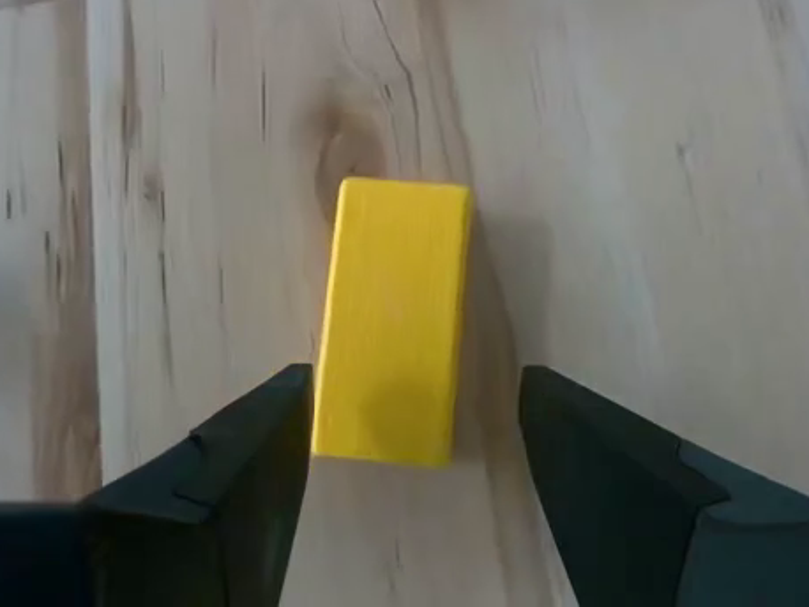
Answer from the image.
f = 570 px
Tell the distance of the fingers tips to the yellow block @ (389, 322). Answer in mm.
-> 16 millimeters
